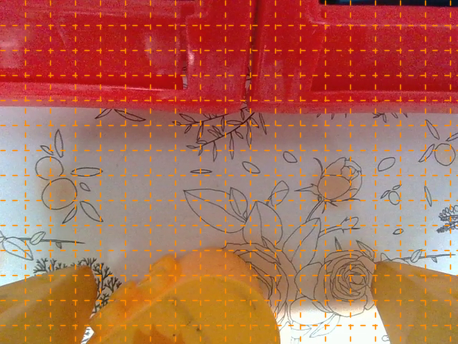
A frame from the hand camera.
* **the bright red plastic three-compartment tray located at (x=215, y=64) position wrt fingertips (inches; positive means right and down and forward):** -0.2, -2.6, +0.1
